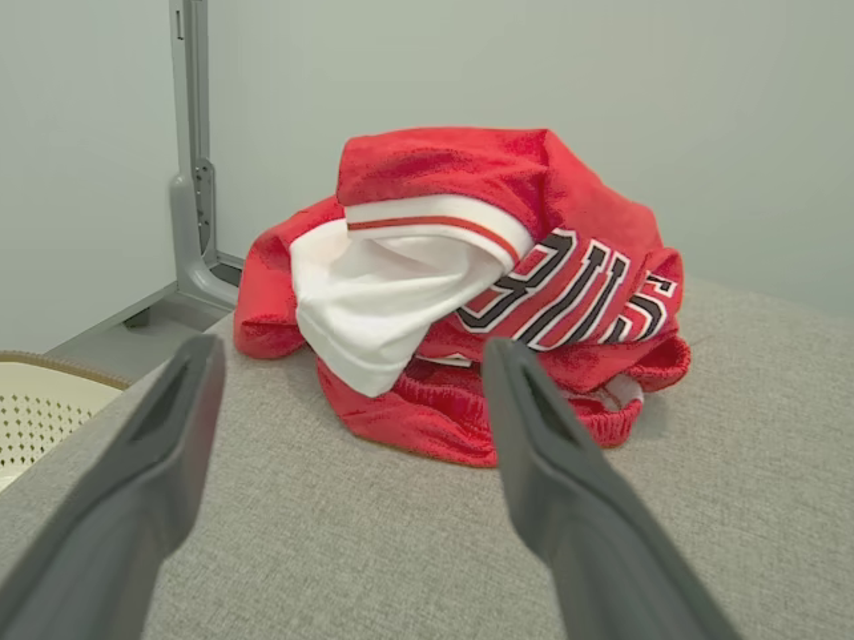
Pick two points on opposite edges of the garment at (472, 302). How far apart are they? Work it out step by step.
Physical size ~ 16.8 cm
Edge pixels: (336, 193), (629, 427)
Size in the image = sqrt((629 - 336)**2 + (427 - 193)**2) = 375 px
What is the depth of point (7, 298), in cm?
74.5
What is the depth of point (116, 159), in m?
0.830
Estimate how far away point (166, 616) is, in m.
0.229
